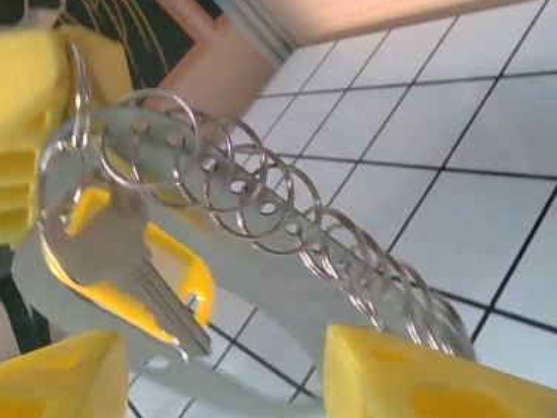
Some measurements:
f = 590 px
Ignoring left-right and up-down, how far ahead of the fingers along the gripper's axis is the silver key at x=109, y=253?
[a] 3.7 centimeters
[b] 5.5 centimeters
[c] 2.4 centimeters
b
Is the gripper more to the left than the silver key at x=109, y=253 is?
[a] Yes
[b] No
b
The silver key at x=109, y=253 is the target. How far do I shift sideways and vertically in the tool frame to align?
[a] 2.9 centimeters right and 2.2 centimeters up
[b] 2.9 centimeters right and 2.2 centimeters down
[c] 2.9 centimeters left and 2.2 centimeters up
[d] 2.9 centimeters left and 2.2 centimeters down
d
